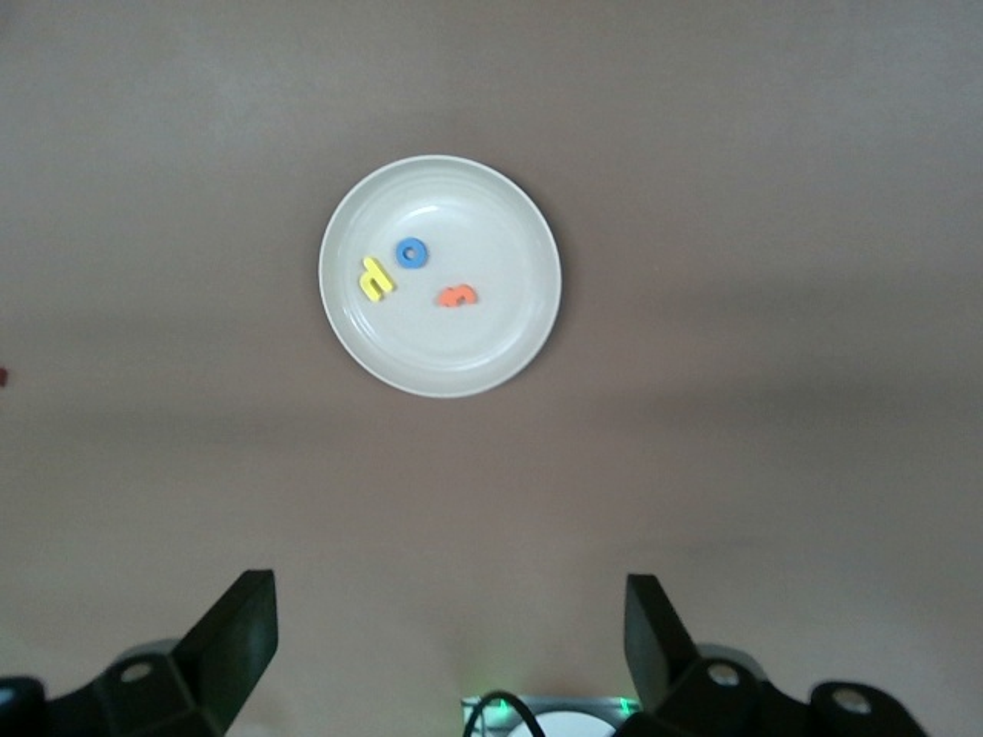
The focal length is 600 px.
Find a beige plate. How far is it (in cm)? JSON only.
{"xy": [463, 367], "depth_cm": 52.6}
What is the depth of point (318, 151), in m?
0.481
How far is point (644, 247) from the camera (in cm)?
49.1
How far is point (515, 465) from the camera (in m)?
0.564
